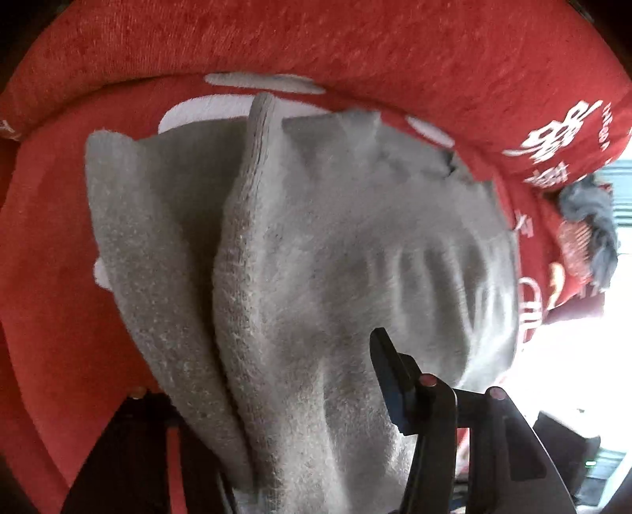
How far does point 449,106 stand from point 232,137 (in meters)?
0.177

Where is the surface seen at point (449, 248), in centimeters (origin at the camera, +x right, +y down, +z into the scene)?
(11.8, -1.9, 19.6)

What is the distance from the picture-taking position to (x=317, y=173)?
14.4 cm

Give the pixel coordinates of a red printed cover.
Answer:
(355, 43)

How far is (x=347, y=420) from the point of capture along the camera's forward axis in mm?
128

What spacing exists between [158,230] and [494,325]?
12.72 inches

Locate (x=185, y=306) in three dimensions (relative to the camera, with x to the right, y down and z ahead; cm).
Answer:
(-6.2, 1.7, 10.2)

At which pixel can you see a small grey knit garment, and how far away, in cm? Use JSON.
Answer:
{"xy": [316, 245], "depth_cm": 14.0}

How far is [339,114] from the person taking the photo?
0.531 feet

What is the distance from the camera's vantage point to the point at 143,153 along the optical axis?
0.104m

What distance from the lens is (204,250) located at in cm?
11.4

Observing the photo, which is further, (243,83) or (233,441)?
(243,83)

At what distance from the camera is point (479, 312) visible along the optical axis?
0.616 feet

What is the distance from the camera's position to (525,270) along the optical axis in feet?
1.395

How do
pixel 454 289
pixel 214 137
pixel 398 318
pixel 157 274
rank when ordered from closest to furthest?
pixel 157 274, pixel 214 137, pixel 398 318, pixel 454 289

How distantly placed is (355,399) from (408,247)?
0.363 feet

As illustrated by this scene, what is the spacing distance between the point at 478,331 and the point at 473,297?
3.6cm

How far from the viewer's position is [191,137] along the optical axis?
0.383 ft

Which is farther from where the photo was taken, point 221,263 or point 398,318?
point 398,318
